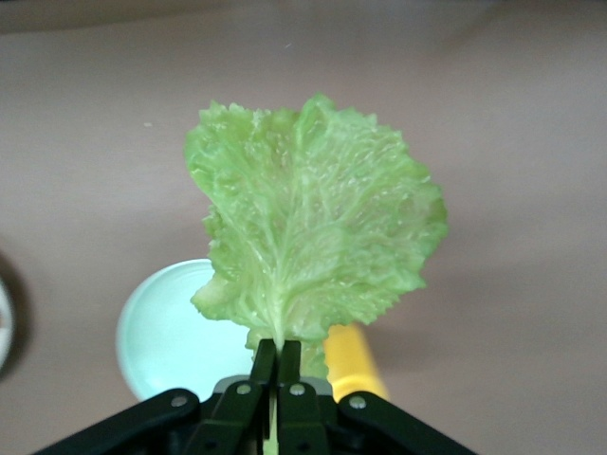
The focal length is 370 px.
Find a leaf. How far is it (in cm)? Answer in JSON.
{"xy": [313, 218], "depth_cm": 15.4}
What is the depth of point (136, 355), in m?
0.414
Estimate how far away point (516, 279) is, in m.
0.416
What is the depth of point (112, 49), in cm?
40.1
